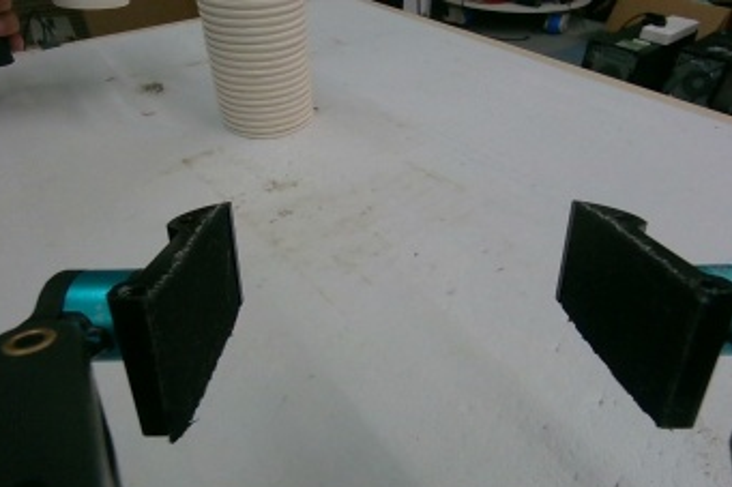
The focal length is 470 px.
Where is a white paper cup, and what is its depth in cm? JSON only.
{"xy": [254, 28], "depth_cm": 29.9}
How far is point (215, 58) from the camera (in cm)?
32.1
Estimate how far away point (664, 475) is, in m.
0.16
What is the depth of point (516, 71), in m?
0.45
